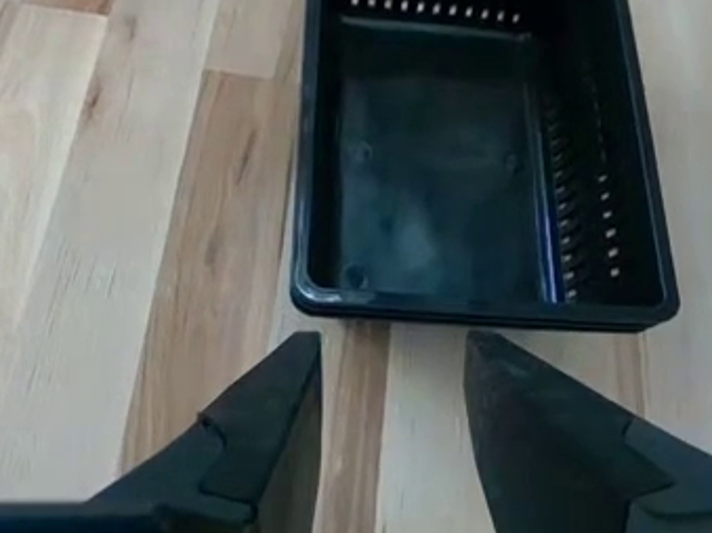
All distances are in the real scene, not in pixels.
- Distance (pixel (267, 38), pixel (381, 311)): 153 mm
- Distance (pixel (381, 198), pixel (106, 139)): 112 mm
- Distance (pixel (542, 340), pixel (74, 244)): 180 mm
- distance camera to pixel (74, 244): 250 mm
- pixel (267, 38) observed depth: 294 mm
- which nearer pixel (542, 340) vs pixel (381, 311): pixel (381, 311)
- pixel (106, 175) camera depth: 261 mm
